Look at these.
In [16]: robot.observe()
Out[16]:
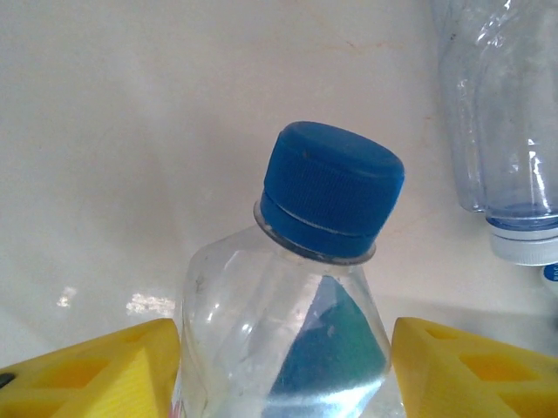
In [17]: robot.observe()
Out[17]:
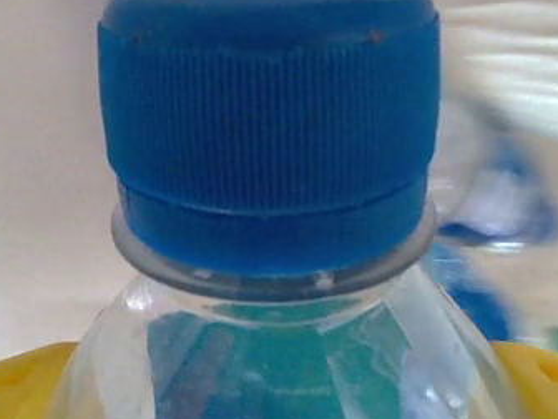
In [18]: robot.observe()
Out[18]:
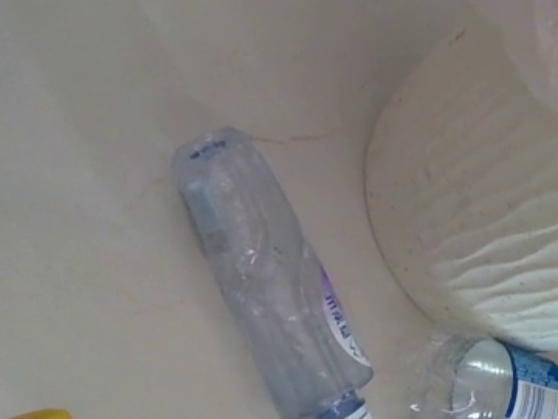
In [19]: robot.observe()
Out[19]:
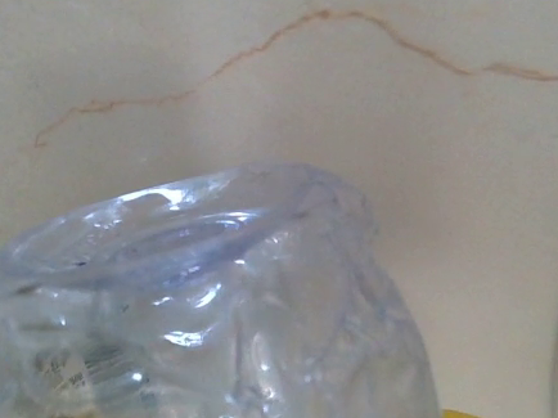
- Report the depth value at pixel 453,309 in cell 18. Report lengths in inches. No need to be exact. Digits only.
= 14
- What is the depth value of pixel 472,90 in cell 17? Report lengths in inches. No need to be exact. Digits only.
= 10
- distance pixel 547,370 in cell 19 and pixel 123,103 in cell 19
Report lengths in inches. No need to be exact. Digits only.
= 5
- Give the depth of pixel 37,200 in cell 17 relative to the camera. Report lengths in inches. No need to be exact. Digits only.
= 8
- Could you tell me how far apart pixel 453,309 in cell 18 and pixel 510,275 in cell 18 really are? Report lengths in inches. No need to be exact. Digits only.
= 3
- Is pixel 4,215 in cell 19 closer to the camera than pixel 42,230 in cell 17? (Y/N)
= Y.
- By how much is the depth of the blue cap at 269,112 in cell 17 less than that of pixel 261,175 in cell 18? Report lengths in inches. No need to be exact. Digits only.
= 10
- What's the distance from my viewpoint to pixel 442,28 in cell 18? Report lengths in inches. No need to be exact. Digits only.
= 18
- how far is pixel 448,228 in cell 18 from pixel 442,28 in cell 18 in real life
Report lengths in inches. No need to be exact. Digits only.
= 9
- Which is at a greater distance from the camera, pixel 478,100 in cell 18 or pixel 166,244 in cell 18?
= pixel 166,244 in cell 18
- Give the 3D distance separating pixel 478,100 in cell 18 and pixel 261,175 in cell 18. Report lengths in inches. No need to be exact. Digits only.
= 5
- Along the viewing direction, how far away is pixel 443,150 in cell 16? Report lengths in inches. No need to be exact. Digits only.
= 7
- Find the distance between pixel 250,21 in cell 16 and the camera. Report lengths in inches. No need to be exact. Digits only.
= 5
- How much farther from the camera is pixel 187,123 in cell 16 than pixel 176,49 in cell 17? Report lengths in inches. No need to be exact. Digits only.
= 3
